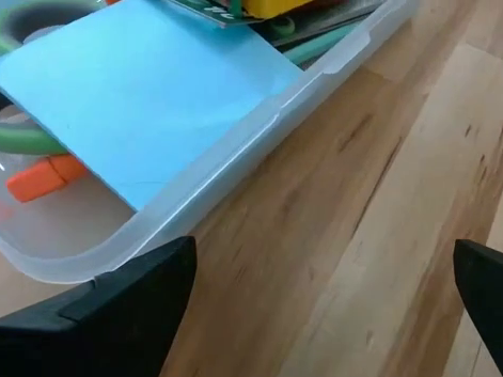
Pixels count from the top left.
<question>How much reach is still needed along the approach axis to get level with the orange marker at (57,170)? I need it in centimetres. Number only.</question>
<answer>1.5</answer>
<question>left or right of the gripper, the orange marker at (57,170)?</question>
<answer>left</answer>
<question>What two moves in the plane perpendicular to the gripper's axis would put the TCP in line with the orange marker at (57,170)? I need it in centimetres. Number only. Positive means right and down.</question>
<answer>[-9.3, -2.4]</answer>
